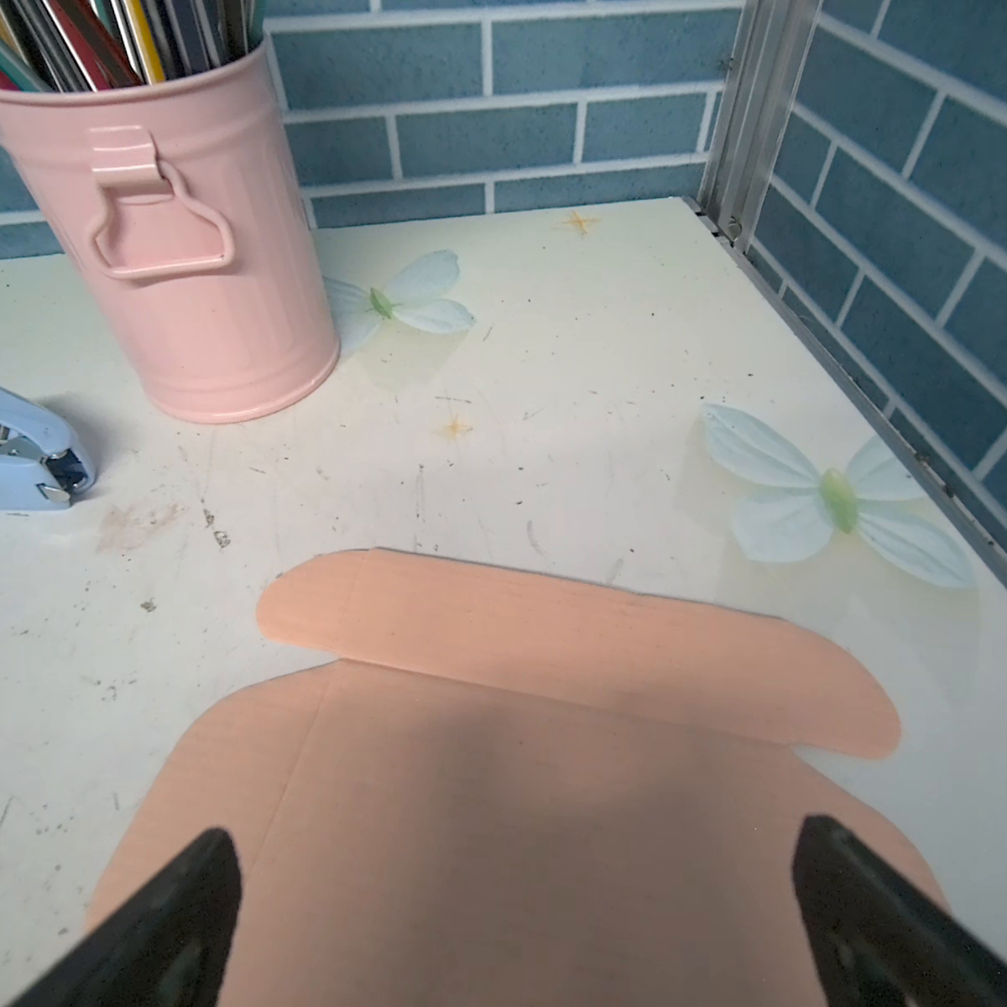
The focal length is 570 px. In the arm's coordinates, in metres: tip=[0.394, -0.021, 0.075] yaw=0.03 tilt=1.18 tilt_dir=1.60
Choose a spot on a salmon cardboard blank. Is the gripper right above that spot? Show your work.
Salmon cardboard blank: at (514, 802)
Where the gripper would land: (506, 920)
Gap right in the image ≈ 0.003 m
Gap up in the image ≈ 0.027 m
Image right, in the arm's axes = (cos(yaw), sin(yaw)) = (cos(0.03), sin(0.03)) = (1.000, 0.030)
Image up, in the arm's axes = (-sin(yaw), cos(yaw)) = (-0.030, 1.000)
Move = gap right × image right + gap up × image up = 0.003 × (1.000, 0.030) + 0.027 × (-0.030, 1.000) = (0.002, 0.027) m
Target = tip + move = (0.394, -0.021) + (0.002, 0.027) = (0.396, 0.006) m
Length of the move = √(0.002² + 0.027²) = 0.027 m
Lined up (within 0.02 m)? 0.027 ≥ 0.02, so no
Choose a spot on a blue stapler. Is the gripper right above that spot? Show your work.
Blue stapler: at (22, 466)
Where the gripper would land: (506, 920)
Gap right in the image ≈ -0.174 m
Gap up in the image ≈ 0.129 m
Image right, in the arm's axes = (cos(yaw), sin(yaw)) = (cos(0.03), sin(0.03)) = (1.000, 0.030)
Image up, in the arm's axes = (-sin(yaw), cos(yaw)) = (-0.030, 1.000)
Move = gap right × image right + gap up × image up = -0.174 × (1.000, 0.030) + 0.129 × (-0.030, 1.000) = (-0.178, 0.124) m
Target = tip + move = (0.394, -0.021) + (-0.178, 0.124) = (0.216, 0.103) m
Length of the move = √((-0.178)² + 0.124²) = 0.217 m
Lined up (within 0.02 m)? 0.217 ≥ 0.02, so no
